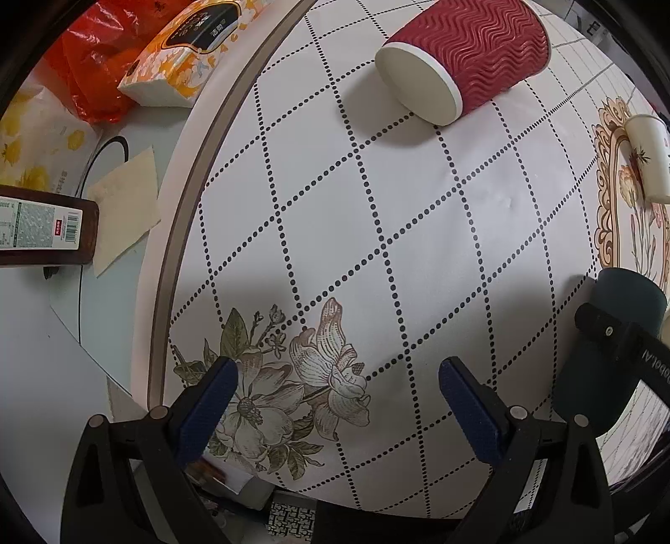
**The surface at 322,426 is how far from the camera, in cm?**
15.6 centimetres

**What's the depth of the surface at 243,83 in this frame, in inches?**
6.0 inches

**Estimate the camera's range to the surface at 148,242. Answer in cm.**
16.8 centimetres

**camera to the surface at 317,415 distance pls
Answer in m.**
0.157 metres

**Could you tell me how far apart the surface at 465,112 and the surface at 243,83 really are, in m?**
0.170 metres

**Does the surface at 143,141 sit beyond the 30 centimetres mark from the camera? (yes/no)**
No

